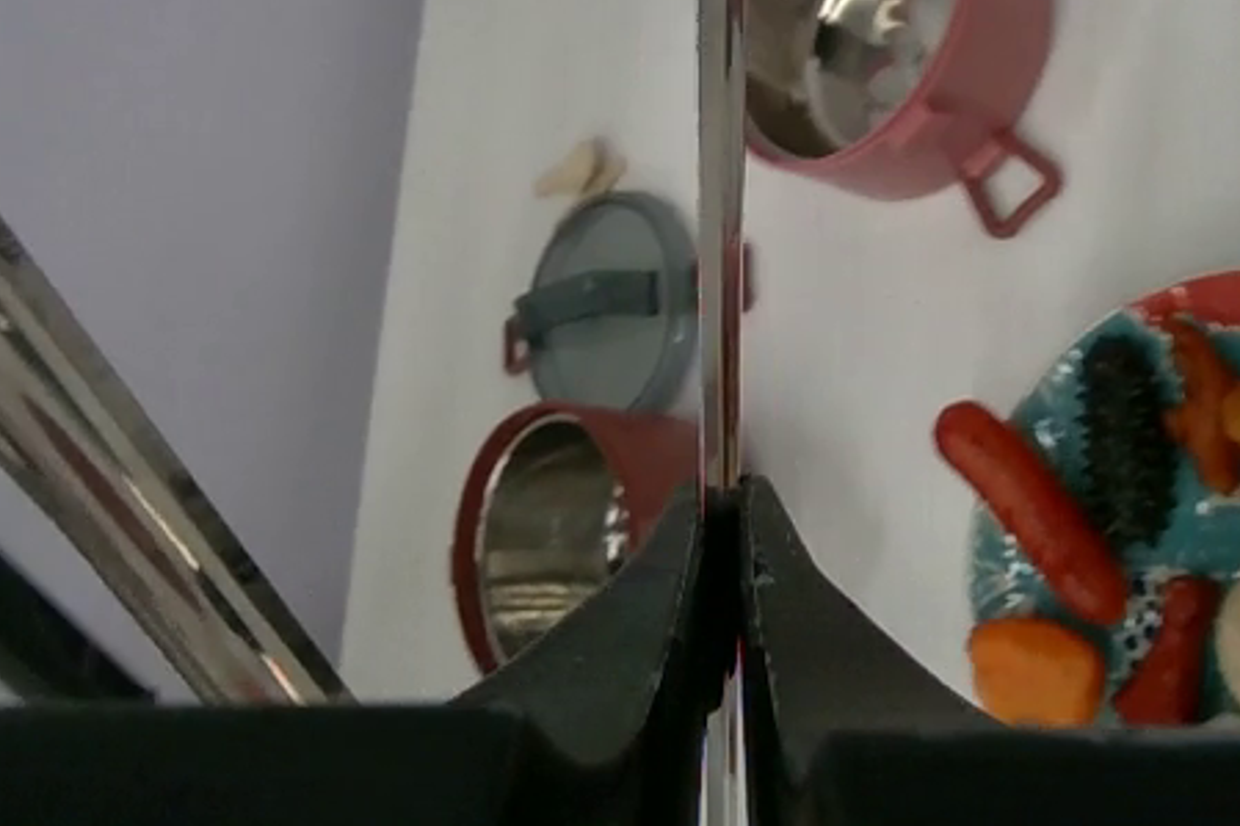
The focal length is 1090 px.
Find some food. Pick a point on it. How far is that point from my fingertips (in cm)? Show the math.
Where the fingertips would meet: pixel (723, 488), depth ≈ 14.9 cm
Food: pixel (1037, 669), depth ≈ 38.1 cm
Ahead = object depth - fingertip depth = 38.1 - 14.9 = 23.2 cm
Right of the fingertips ≈ 10.5 cm
Down from the fingertips ≈ 9.6 cm
Straight-line distance = √(ahead² + right² + down²) = √(23.2² + 10.5² + 9.6²) = 27.2 cm
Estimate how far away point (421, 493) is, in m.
0.764
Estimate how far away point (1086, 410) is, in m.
0.391
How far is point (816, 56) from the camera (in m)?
0.515
